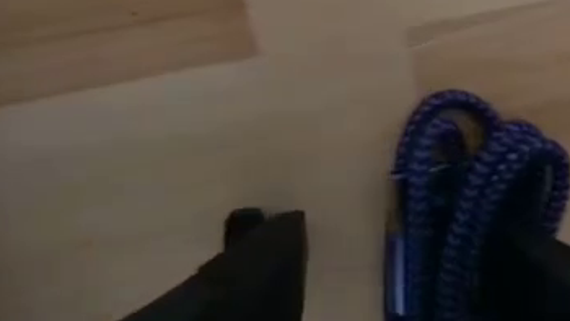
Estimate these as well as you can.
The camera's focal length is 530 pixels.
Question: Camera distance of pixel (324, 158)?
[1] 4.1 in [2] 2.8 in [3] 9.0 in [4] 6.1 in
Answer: 1

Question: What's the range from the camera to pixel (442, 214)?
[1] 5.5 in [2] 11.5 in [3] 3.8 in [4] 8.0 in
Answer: 3

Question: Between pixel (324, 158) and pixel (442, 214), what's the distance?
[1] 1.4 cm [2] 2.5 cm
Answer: 2

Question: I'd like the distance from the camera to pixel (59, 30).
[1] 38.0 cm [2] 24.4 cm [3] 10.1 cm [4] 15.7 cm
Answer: 3

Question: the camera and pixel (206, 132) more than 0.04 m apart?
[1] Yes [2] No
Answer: 1

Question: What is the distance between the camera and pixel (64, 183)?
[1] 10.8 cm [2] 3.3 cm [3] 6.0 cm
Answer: 1

